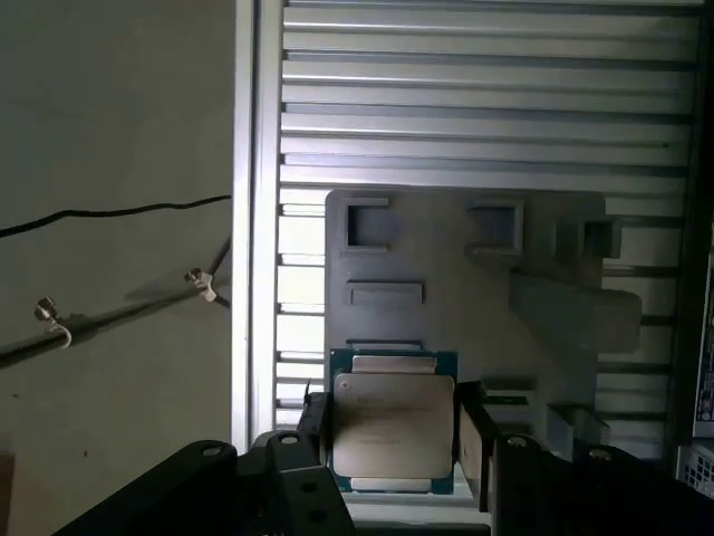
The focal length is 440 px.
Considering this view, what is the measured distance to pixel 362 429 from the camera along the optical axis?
15.6cm

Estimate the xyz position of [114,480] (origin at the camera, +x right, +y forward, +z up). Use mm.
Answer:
(-707, 1266, -602)

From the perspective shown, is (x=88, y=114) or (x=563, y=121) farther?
(x=88, y=114)

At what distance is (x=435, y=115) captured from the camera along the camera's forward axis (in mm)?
342

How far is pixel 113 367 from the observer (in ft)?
3.997

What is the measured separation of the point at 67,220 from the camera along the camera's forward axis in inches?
46.51

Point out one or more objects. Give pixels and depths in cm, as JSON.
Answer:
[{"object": "grey tray", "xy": [446, 251], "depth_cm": 34.4}, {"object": "cpu", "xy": [393, 419], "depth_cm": 15.5}]

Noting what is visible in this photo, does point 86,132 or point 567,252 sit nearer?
point 567,252

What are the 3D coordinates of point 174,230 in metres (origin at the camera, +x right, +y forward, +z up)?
(-0.491, 1.178, 0.114)

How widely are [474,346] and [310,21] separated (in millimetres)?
284

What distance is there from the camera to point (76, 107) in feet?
3.813

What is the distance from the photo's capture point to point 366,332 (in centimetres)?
34.9

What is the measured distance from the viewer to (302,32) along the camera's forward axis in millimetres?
339

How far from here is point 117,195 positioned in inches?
46.25

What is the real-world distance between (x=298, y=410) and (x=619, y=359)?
0.264m

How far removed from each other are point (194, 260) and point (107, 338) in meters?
0.333

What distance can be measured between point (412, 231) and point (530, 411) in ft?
0.565

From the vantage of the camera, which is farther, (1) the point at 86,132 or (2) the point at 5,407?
(2) the point at 5,407
